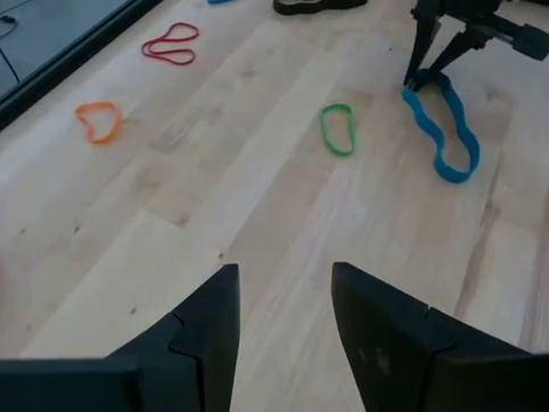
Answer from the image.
Question: Is the spot at pixel (x=47, y=282) at less than 0.1 meters from the camera? (Y/N)
Answer: N.

Question: Checking: how far is the spot at pixel (x=47, y=282) from the spot at pixel (x=72, y=148)? Tell me briefly.
Answer: Around 0.15 meters.

Question: Which lies at a shorter distance from the camera: the spot at pixel (x=79, y=98) or the spot at pixel (x=522, y=247)? Tell me briefly.
Answer: The spot at pixel (x=522, y=247), I think.

Question: Camera distance of the spot at pixel (x=72, y=148)? Tell me briefly.
Answer: Maybe 0.38 meters.

